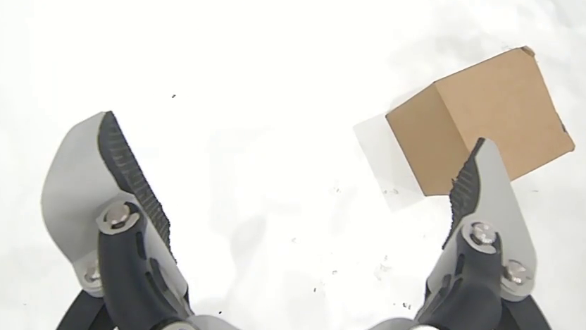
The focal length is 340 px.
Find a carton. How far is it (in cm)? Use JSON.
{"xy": [487, 121], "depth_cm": 21.7}
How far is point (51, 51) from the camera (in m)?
0.259
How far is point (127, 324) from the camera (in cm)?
6.3
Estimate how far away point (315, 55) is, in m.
0.300
